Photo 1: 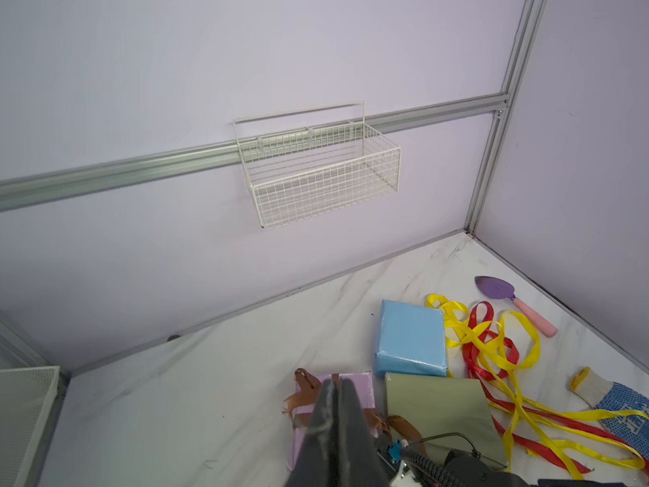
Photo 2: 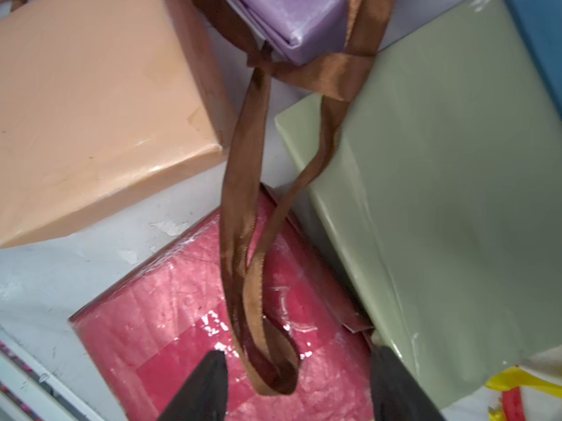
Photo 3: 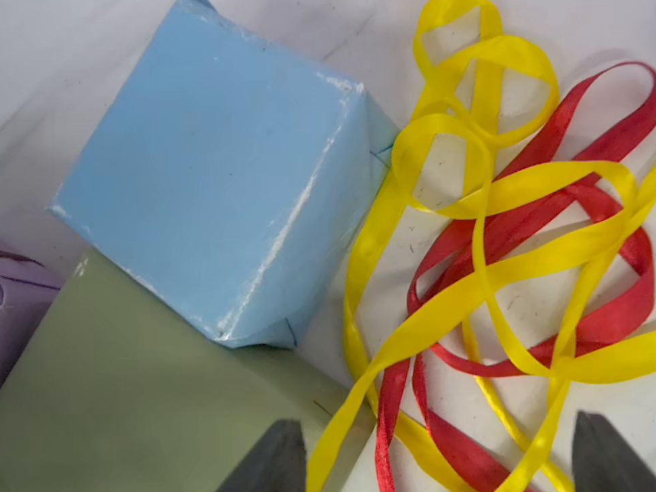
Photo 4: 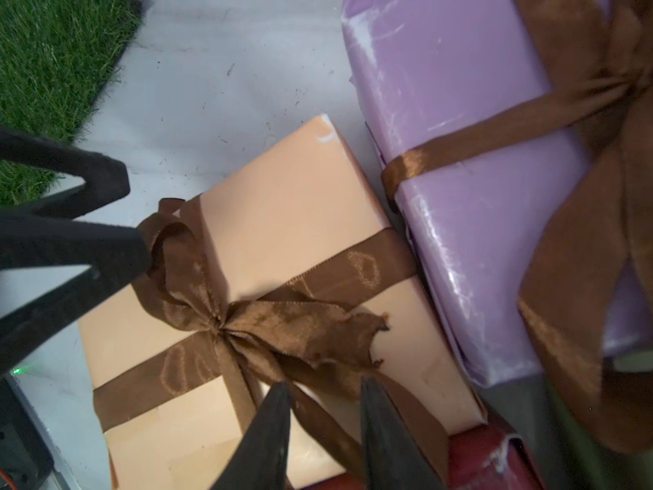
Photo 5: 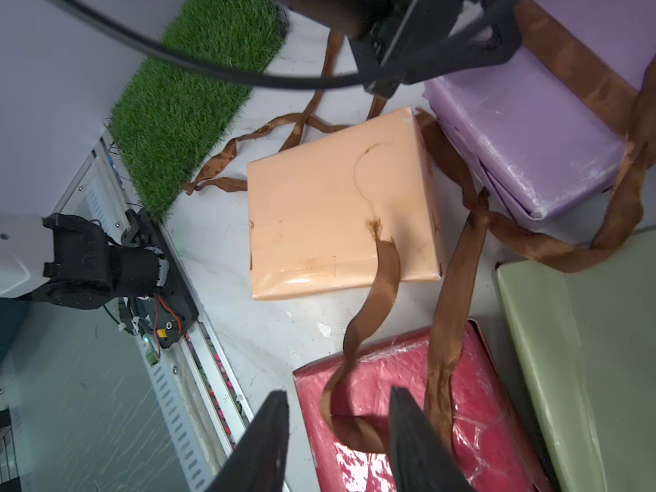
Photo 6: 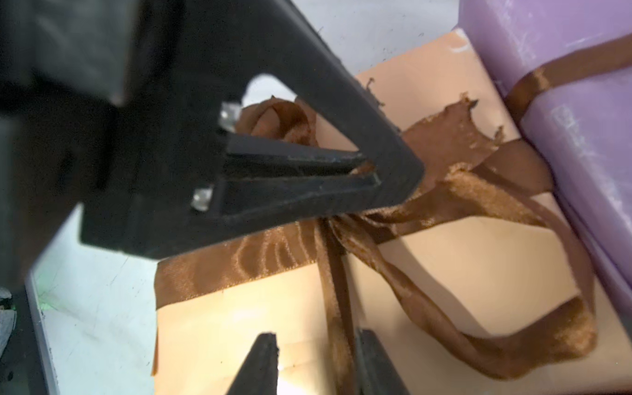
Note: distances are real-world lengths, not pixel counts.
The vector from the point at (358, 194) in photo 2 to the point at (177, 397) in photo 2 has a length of 120 mm.
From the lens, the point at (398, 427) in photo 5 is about 84 mm away.
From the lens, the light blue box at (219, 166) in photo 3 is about 240 mm away.
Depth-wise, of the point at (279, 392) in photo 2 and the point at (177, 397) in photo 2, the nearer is the point at (177, 397) in photo 2.
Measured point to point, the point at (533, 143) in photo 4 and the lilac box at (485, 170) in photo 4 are 15 mm apart.
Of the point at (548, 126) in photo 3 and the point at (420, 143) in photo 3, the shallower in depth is the point at (548, 126) in photo 3.
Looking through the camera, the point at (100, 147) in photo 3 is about 270 mm away.
